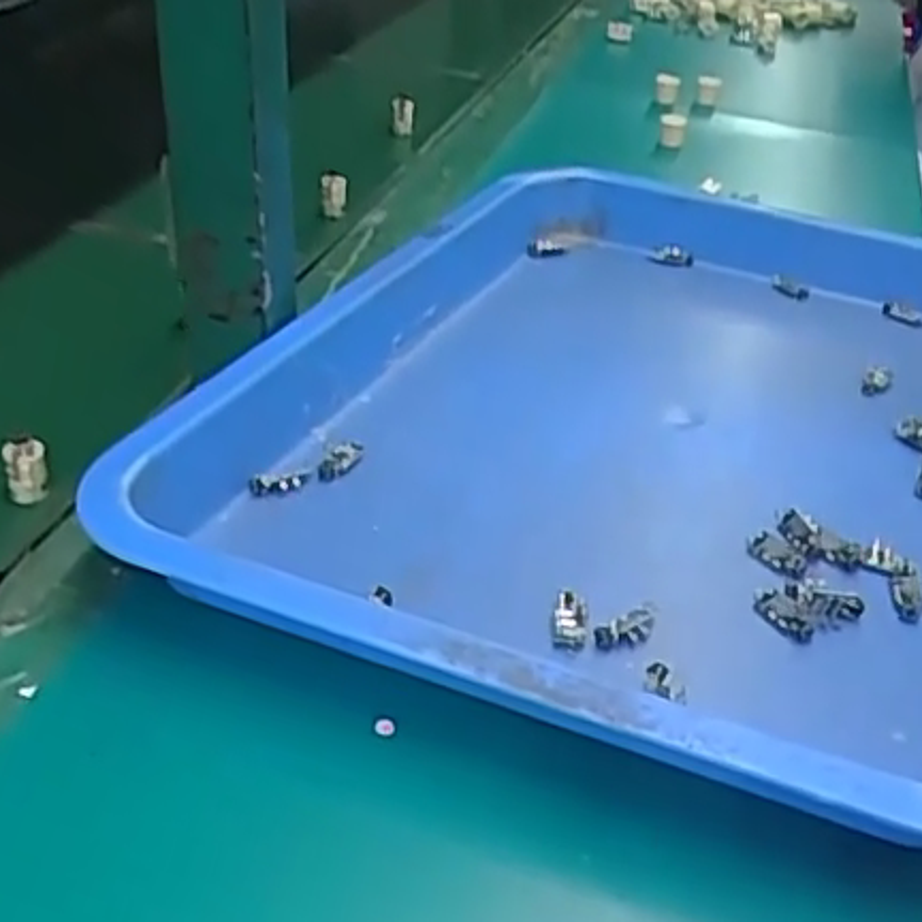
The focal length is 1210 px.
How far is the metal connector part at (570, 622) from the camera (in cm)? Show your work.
Edge pixels: (570, 590), (570, 649)
Physical span ~ 2.1 cm
Span in pixels = 649 - 590 = 59 px
Distance = focal length * physical span / span in pixels = 1210 * 2.1 / 59 = 43.1 cm
